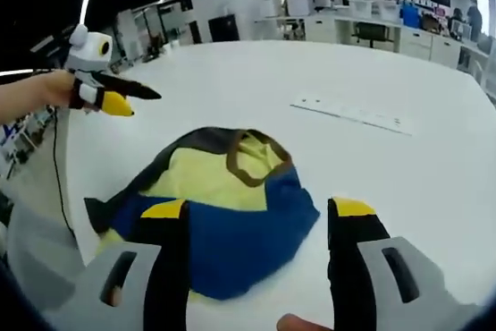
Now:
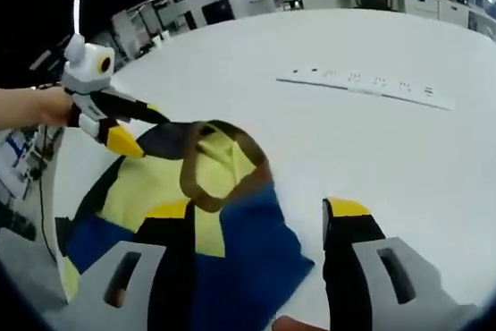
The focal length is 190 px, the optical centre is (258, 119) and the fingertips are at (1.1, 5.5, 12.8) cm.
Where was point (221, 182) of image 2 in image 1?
[258, 169]
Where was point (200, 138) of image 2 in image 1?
[240, 140]
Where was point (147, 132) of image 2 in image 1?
[191, 133]
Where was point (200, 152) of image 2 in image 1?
[238, 150]
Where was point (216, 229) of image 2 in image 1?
[258, 195]
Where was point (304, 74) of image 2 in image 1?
[309, 103]
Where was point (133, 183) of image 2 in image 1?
[187, 169]
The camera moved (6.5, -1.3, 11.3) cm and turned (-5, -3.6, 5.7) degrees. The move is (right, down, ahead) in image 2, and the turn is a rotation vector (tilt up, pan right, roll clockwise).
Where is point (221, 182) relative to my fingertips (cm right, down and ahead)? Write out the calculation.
Same point in image 1: (258, 169)
Lens distortion: small
With the camera's turn undone = (258, 169) rotated by (5, 3.6, -5.7) degrees = (274, 151)
Disparity in x = 274 − 221 = 53 px
Pixels from centre = 274 − 258 = 16 px
Depth = (focal length × move right − pixels from centre × move ahead) / disparity = (190 × 6.5 − 16 × 11.3) / 53 = (1235 − 180.8) / 53 = 1054.2 / 53 = 19.9 cm
Right of the camera ≈ -4.1 cm
Down from the camera ≈ 7.1 cm
Offset = (right, down, depth) − fingertips = (-4.1, 7.1, 19.9) − (1.1, 5.5, 12.8) = (-5.2, 1.6, 7.1) cm
Between the fingers? no
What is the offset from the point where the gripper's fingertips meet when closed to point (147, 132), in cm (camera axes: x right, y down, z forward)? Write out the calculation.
Same point in image 1: (191, 133)
Lens distortion: too large to triangulate
Depth by eye ≈ 26.2 cm
Right of the camera ≈ -17.5 cm
Down from the camera ≈ 2.1 cm
Offset = (right, down, depth) − fingertips = (-17.5, 2.1, 26.2) − (1.1, 5.5, 12.8) = (-18.6, -3.4, 13.4) cm
Between the fingers? no
